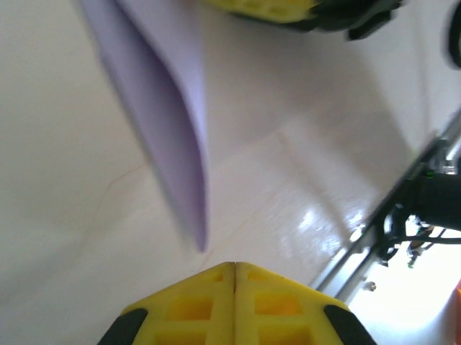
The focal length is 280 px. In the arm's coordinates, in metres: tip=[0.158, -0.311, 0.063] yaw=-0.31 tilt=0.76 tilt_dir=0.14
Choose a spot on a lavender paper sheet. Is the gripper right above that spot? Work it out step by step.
Lavender paper sheet: at (148, 39)
Where the gripper would land: (163, 235)
Error right in the picture: about -0.004 m
Error up in the picture: about 0.087 m
Picture right, in the arm's axes = (cos(yaw), sin(yaw)) = (cos(-0.31), sin(-0.31)) = (0.952, -0.305)
Picture up, in the arm's axes = (-sin(yaw), cos(yaw)) = (0.305, 0.952)
Move = error right * picture right + error up * picture up = -0.004 * (0.952, -0.305) + 0.087 * (0.305, 0.952) = (0.023, 0.084) m
New position = tip + move = (0.158, -0.311) + (0.023, 0.084) = (0.181, -0.227) m
Length of the move = sqrt(0.023^2 + 0.084^2) = 0.087 m
Lined up (within 0.02 m)? 0.087 >= 0.02, so no
